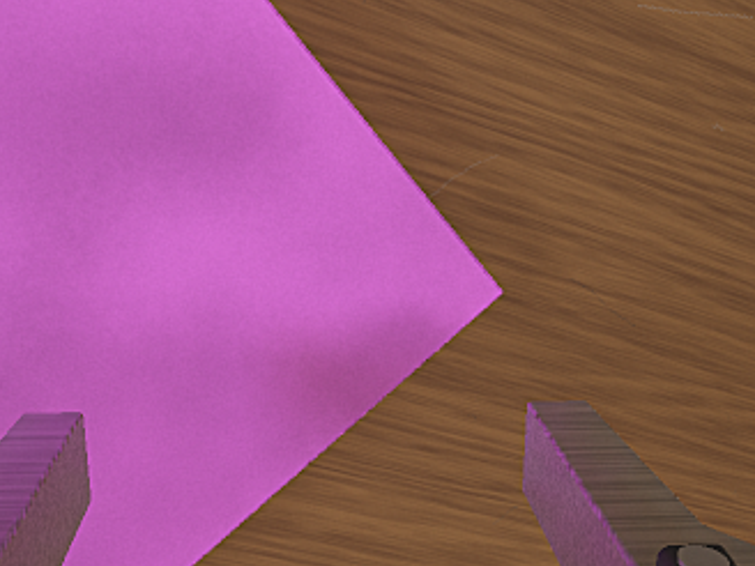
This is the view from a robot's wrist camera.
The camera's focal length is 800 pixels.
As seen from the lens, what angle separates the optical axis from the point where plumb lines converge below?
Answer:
Roughly 22 deg.
